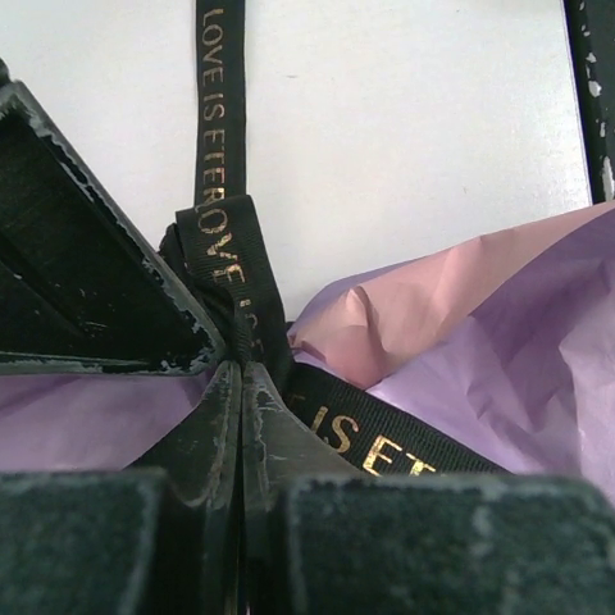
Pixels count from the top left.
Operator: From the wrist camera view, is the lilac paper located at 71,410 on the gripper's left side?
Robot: yes
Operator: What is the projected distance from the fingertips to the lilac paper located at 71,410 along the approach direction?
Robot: 0.006 m
